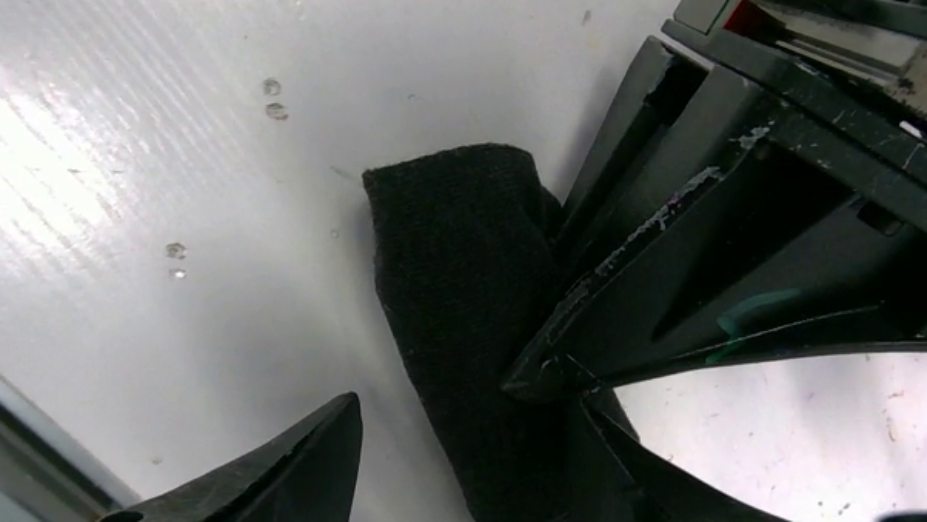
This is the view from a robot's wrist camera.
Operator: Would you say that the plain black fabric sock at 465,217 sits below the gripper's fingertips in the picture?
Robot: No.
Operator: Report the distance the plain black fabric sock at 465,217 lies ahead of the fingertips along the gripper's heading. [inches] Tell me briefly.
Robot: About 0.8 inches.
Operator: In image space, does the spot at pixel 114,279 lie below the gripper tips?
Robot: No.
